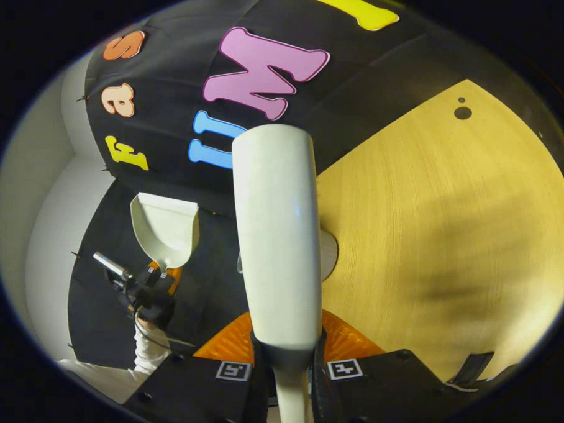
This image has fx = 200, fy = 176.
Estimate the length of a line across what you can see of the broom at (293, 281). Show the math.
Real span ≈ 3.6 cm
Edge pixels: (244, 285), (322, 279)
Span in the image = sqrt((322 - 244)^2 + (285 - 279)^2) = 78 px
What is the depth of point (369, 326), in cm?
36.6
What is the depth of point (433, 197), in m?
0.332
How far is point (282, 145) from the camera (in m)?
0.077
